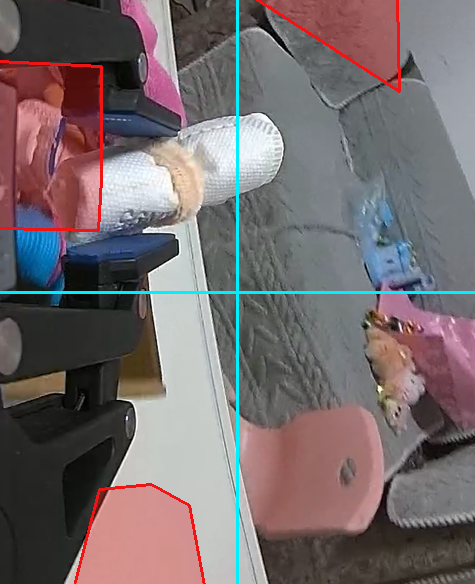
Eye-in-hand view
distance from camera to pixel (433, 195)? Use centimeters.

156.2

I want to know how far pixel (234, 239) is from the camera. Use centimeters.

118.2

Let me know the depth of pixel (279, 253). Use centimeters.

113.3

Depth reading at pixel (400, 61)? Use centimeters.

162.6

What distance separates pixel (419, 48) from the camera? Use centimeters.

177.7

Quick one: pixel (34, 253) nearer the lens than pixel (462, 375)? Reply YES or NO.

YES

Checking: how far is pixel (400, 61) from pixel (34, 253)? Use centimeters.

167.4

